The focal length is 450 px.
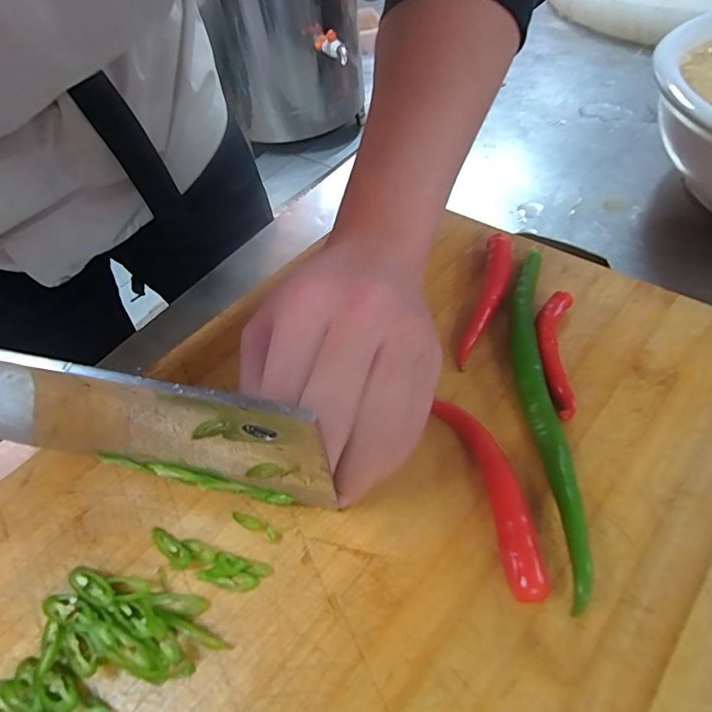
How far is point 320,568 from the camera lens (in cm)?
18.0

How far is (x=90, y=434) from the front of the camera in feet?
0.758

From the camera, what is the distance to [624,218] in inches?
12.75

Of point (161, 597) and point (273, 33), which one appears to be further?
point (273, 33)

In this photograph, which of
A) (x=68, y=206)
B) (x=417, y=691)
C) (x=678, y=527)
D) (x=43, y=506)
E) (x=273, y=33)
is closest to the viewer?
(x=417, y=691)

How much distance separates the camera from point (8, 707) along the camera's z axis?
0.160 metres

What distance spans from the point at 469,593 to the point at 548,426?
76mm

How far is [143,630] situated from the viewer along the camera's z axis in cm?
16.9

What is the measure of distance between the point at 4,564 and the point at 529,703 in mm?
218

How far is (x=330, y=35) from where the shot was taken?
5.255 ft

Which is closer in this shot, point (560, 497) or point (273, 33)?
point (560, 497)

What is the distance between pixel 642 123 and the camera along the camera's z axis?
1.282ft

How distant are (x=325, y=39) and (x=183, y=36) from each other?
1483mm

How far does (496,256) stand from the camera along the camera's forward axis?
0.263 meters

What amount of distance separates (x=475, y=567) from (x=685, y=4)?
1.949 ft

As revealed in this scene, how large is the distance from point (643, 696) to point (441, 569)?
0.070 meters

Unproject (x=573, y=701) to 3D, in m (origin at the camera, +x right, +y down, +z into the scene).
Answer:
(0.069, 0.110, 0.145)

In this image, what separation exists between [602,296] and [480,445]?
0.121 metres

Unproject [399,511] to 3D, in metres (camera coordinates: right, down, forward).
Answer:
(0.018, 0.065, 0.189)

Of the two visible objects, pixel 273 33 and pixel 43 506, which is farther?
pixel 273 33

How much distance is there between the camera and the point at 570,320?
24.1 centimetres

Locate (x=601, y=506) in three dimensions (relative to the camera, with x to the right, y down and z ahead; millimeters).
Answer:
(98, 60, 180)

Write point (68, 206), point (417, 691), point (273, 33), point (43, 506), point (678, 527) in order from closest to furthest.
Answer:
point (417, 691)
point (678, 527)
point (43, 506)
point (68, 206)
point (273, 33)
